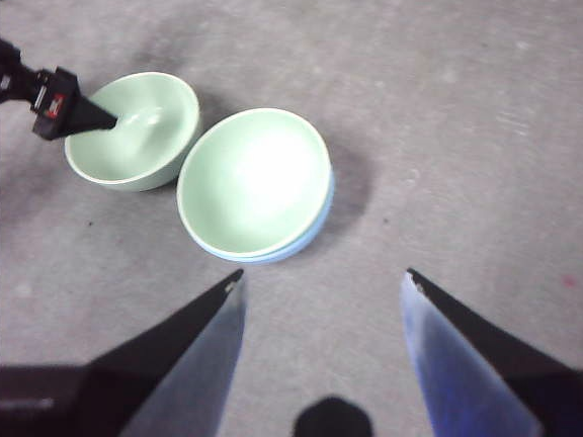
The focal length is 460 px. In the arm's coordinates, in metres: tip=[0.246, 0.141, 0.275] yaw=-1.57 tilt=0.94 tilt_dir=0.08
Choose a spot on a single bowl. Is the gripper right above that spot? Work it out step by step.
Single bowl: at (131, 139)
Where the gripper would land: (359, 406)
Offset right in the image ~ -0.242 m
Offset up in the image ~ 0.267 m
Image right, in the arm's axes = (cos(yaw), sin(yaw)) = (cos(-1.57), sin(-1.57)) = (0.001, -1.000)
Image up, in the arm's axes = (-sin(yaw), cos(yaw)) = (1.000, 0.001)
Move = offset right * image right + offset up * image up = -0.242 * (0.001, -1.000) + 0.267 * (1.000, 0.001) = (0.267, 0.242) m
Target = tip + move = (0.246, 0.141) + (0.267, 0.242) = (0.513, 0.383) m
Distance to move = sqrt(0.267**2 + 0.242**2) = 0.360 m
Lined up (within 0.02 m)? 0.360 >= 0.02, so no
